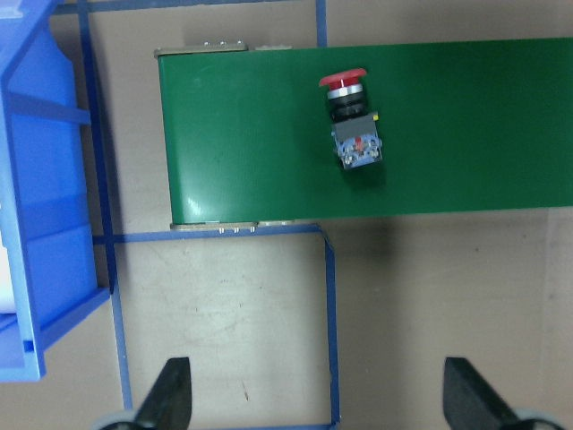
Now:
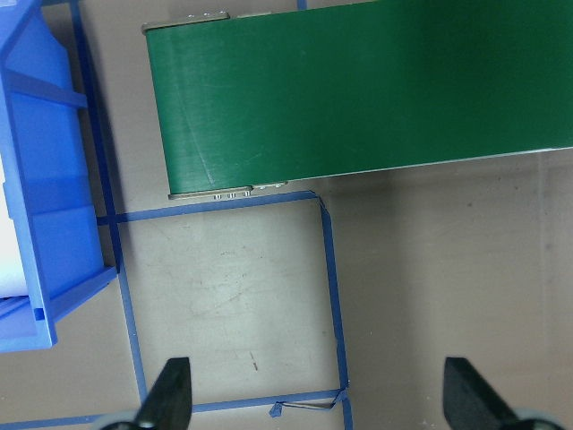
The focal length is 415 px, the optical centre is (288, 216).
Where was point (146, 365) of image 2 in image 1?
[134, 388]
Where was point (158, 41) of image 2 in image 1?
[171, 68]
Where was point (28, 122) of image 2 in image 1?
[28, 144]
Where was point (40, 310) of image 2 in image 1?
[30, 342]
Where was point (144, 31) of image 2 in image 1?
[157, 56]
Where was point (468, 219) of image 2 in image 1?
[473, 263]
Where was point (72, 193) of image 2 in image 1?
[70, 213]
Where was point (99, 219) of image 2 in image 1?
[96, 238]
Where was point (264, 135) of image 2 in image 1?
[273, 172]
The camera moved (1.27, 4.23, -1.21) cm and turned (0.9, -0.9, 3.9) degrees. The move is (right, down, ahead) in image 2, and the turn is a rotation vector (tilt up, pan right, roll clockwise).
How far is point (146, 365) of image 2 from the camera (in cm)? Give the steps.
Same point in image 1: (134, 388)
Lens distortion: small
Without the rotation = (134, 388) rotated by (-0.9, 0.9, -3.9) degrees = (153, 405)
Disparity in y = 405 - 365 = 40 px
Pixels from centre = 405 - 216 = 189 px
Depth = (focal length · move down - pixels from centre · move ahead) / disparity = (415 · 4.23 - 189 · (-1.21)) / 40 = (1755.45 - (-228.69)) / 40 = 1984.14 / 40 = 49.6 cm
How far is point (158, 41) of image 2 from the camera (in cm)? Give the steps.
Same point in image 1: (171, 68)
Lens distortion: small
Without the rotation = (171, 68) rotated by (-0.9, 0.9, -3.9) degrees = (169, 84)
Disparity in y = 84 - 41 = 43 px
Pixels from centre = 84 - 216 = -132 px
Depth = (focal length · move down - pixels from centre · move ahead) / disparity = (415 · 4.23 - (-132) · (-1.21)) / 43 = (1755.45 - 159.72) / 43 = 1595.73 / 43 = 37.1 cm
